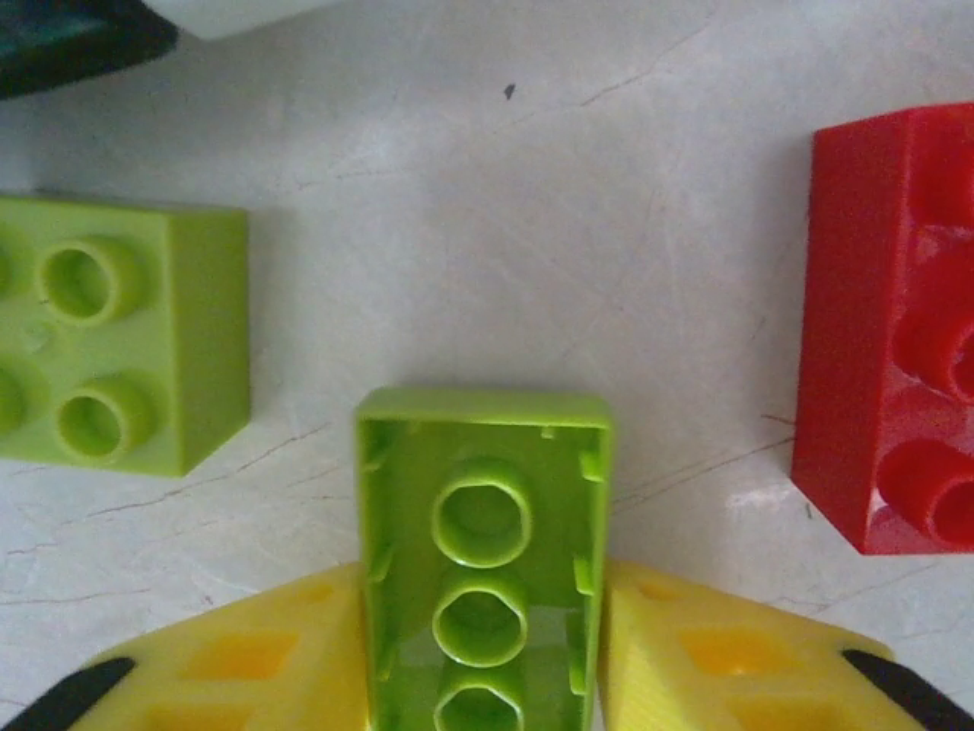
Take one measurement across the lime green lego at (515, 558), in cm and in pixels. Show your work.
True size: about 3.1 cm
Edge pixels: (362, 558), (603, 558)
Apparent size = 603 - 362 = 241 px
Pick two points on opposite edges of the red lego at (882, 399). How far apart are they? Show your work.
True size: about 4.8 cm
Edge pixels: (882, 116), (882, 555)
Apparent size = 555 - 116 = 439 px
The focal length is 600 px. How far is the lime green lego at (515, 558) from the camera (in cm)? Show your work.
Distance = focal length * true size / apparent size = 600 * 3.1 / 241 = 7.7 cm
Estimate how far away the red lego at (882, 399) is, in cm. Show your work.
Distance = focal length * true size / apparent size = 600 * 4.8 / 439 = 6.6 cm
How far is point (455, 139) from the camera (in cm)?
7.7
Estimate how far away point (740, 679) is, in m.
0.058
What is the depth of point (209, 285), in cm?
7.3
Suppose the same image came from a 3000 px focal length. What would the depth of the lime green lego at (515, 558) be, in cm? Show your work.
Distance = focal length * true size / apparent size = 3000 * 3.1 / 241 = 38.6 cm
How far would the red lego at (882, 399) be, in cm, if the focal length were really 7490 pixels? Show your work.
Distance = focal length * true size / apparent size = 7490 * 4.8 / 439 = 81.9 cm
